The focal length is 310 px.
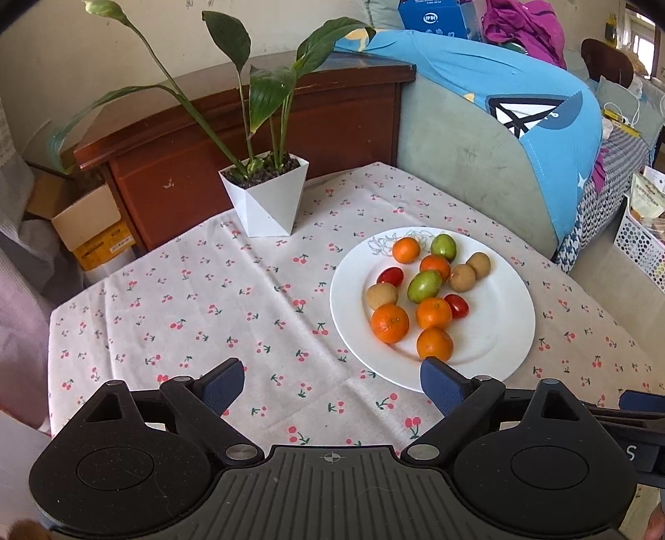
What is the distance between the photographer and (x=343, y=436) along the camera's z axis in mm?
219

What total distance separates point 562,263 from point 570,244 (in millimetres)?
35

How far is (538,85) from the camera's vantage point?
0.852 feet

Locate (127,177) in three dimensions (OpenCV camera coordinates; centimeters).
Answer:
(-25.3, -13.5, 30.3)

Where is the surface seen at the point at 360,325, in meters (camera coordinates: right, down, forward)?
(0.024, 0.034, 0.276)

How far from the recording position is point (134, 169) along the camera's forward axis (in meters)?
0.302

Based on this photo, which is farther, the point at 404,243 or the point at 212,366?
the point at 404,243

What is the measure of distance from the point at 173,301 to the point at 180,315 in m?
0.025

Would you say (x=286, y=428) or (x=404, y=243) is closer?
(x=286, y=428)

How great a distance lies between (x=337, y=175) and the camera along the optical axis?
1.582 ft

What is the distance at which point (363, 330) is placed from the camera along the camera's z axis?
0.272 m

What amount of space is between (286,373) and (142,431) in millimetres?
203

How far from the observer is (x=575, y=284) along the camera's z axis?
11.93 inches

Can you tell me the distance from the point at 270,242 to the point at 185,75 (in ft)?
1.618

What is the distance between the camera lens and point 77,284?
17.19 inches

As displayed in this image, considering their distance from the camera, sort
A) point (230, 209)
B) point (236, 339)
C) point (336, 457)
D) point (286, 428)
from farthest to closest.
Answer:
point (230, 209)
point (236, 339)
point (286, 428)
point (336, 457)

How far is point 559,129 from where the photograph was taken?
0.875 feet

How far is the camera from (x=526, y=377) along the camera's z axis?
0.239 metres

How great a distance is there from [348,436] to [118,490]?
0.663ft

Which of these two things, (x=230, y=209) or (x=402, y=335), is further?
(x=230, y=209)

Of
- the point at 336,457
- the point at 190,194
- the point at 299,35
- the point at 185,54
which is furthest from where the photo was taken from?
the point at 299,35

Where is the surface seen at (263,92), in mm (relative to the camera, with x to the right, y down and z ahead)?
(-43, -119, 160)

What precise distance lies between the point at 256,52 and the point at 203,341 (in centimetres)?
71.6
